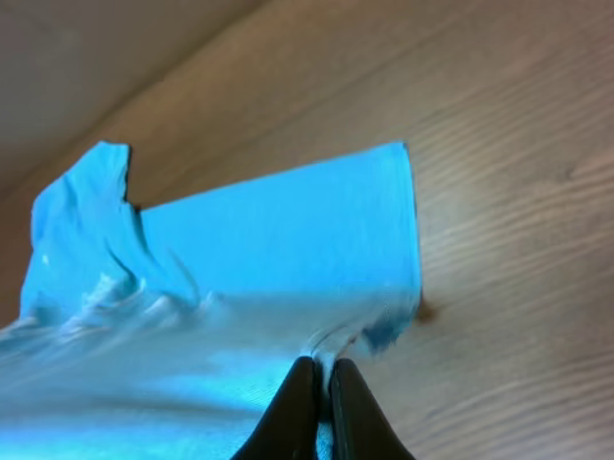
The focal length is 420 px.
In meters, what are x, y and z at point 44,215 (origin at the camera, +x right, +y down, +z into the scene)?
(-0.423, -0.024, 0.683)

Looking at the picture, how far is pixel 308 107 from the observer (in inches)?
20.15

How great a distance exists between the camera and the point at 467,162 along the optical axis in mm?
429

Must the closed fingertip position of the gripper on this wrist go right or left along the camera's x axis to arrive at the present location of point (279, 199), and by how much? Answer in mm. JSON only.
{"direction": "left", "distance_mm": 37}

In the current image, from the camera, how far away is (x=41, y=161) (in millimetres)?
695

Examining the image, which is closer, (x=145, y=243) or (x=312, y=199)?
(x=312, y=199)

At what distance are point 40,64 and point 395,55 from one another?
1.424 feet

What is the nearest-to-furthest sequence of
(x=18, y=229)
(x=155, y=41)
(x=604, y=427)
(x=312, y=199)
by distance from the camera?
(x=604, y=427)
(x=312, y=199)
(x=155, y=41)
(x=18, y=229)

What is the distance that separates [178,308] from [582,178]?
48.6cm

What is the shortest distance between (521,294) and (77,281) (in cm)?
60.5

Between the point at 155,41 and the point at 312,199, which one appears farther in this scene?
the point at 155,41

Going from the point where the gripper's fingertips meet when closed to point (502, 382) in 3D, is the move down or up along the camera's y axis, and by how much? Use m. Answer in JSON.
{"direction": "down", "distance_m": 0.115}

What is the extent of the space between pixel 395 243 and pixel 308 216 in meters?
0.109

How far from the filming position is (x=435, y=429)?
41.7 centimetres

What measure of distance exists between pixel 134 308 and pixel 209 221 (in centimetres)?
15.9

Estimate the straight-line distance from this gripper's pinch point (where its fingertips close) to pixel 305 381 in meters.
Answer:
0.018

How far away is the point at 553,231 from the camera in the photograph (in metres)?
0.390

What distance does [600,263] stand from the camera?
37.2cm

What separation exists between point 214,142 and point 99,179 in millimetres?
211

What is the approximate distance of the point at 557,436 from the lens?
373 mm

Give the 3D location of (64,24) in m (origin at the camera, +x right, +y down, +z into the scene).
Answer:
(-0.278, -0.236, 0.483)

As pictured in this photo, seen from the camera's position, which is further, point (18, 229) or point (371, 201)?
point (18, 229)

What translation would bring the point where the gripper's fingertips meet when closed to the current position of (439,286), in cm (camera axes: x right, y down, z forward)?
(13.5, 2.5, 33.4)

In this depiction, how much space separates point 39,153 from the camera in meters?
0.675

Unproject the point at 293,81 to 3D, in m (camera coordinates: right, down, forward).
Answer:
(-0.016, -0.189, 0.525)

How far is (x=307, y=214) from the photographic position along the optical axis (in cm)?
49.7

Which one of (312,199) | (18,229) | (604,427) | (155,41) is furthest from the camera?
(18,229)
